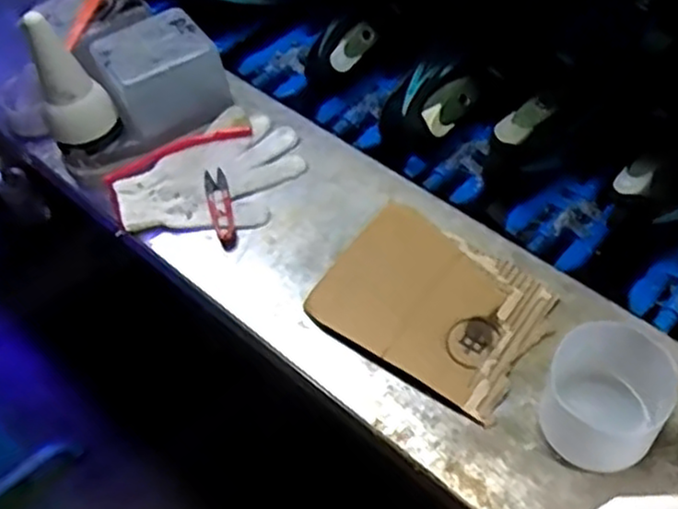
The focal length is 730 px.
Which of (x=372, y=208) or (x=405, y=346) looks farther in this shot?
(x=372, y=208)

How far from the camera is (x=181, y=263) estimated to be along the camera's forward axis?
2.513ft

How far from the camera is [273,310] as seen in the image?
2.340 feet

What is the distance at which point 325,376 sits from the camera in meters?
0.661

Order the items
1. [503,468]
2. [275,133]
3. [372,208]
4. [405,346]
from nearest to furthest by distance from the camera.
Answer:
[503,468], [405,346], [372,208], [275,133]

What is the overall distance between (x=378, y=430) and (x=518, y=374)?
13.4 cm

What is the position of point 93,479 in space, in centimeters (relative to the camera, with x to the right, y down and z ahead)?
(-50.2, 46.2, 152.1)

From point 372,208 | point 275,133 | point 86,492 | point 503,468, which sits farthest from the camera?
point 86,492

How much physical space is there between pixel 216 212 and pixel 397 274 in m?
0.214

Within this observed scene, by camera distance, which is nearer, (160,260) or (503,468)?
(503,468)

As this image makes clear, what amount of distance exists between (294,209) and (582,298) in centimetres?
31.7

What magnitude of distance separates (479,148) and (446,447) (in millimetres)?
386

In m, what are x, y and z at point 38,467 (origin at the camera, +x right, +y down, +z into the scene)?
(-0.580, 0.412, 1.440)

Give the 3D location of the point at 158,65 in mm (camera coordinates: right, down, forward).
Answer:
(-191, -201, 787)

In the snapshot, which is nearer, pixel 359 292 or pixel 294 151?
pixel 359 292

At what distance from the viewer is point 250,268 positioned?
2.460 feet

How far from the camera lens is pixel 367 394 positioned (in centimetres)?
64.5

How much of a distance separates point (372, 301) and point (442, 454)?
0.159 m

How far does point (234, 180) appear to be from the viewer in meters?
0.822

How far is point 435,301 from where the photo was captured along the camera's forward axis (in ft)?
2.261

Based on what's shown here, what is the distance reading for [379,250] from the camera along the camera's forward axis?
0.730m

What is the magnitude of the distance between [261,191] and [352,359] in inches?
9.53

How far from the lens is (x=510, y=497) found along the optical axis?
0.575 metres
